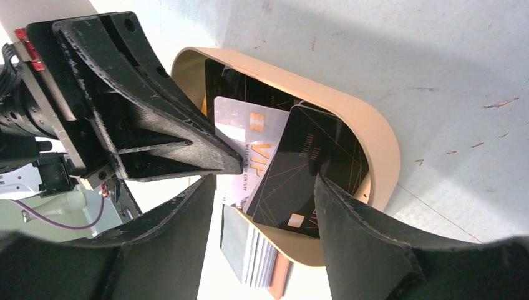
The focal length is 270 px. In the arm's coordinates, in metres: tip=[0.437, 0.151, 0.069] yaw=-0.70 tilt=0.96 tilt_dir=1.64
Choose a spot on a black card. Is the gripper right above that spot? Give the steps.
Black card: pixel (318, 148)
Spot straight below the gripper: (288, 171)
Gap right in the image ~ 0.015 m
Gap up in the image ~ 0.015 m
Image right, in the arm's axes = (cos(yaw), sin(yaw)) = (cos(-0.70), sin(-0.70)) = (0.765, -0.644)
Image up, in the arm's axes = (-sin(yaw), cos(yaw)) = (0.644, 0.765)
Move = gap right * image right + gap up * image up = 0.015 * (0.765, -0.644) + 0.015 * (0.644, 0.765) = (0.021, 0.002) m
New position = tip + move = (0.437, 0.151) + (0.021, 0.002) = (0.458, 0.153) m
Length of the move = sqrt(0.021**2 + 0.002**2) = 0.021 m
Lined up (within 0.02 m)? 0.021 >= 0.02, so no
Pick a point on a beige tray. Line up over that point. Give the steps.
Beige tray: pixel (300, 247)
Spot straight below the gripper: (288, 171)
Gap right in the image ~ 0.010 m
Gap up in the image ~ -0.049 m
Image right, in the arm's axes = (cos(yaw), sin(yaw)) = (cos(-0.70), sin(-0.70)) = (0.765, -0.644)
Image up, in the arm's axes = (-sin(yaw), cos(yaw)) = (0.644, 0.765)
Move = gap right * image right + gap up * image up = 0.010 * (0.765, -0.644) + (-0.049) * (0.644, 0.765) = (-0.024, -0.044) m
New position = tip + move = (0.437, 0.151) + (-0.024, -0.044) = (0.413, 0.107) m
Length of the move = sqrt((-0.024)**2 + (-0.044)**2) = 0.050 m
Lined up already (within 0.02 m)? 0.050 >= 0.02, so no
